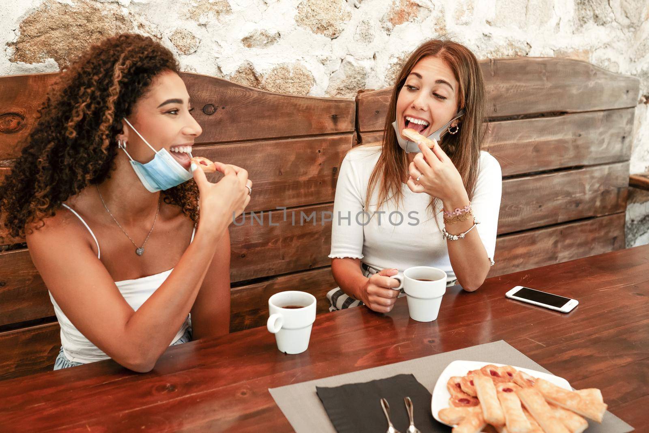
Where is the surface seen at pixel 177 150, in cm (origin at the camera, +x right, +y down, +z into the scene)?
(-38, -17, 139)

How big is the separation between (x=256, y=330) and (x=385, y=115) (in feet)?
4.19

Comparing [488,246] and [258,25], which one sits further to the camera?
[258,25]

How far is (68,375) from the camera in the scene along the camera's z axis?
1093mm

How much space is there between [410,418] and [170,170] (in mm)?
843

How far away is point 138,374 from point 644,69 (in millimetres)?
3086

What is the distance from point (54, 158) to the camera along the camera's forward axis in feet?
4.33

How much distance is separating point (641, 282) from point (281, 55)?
148cm

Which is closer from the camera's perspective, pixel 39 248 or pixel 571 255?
pixel 39 248

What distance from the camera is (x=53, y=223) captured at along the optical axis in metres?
1.28

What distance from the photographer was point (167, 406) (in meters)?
1.00

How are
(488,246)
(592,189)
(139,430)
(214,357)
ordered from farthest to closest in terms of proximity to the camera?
(592,189) → (488,246) → (214,357) → (139,430)

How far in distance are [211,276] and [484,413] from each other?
3.04 ft

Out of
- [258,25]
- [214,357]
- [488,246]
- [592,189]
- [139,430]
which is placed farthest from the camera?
[592,189]

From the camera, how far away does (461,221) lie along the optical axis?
153cm

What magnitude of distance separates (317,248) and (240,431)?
1.37 meters

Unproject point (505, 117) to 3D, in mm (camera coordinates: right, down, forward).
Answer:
(860, -470, 2551)

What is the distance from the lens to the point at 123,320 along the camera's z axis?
1.18 meters

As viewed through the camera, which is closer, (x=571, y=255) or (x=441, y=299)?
(x=441, y=299)

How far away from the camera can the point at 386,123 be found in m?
1.88

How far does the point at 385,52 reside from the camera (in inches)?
92.3

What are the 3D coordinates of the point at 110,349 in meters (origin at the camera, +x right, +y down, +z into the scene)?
(-0.46, 0.28, 1.14)

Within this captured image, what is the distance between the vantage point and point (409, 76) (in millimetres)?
1799
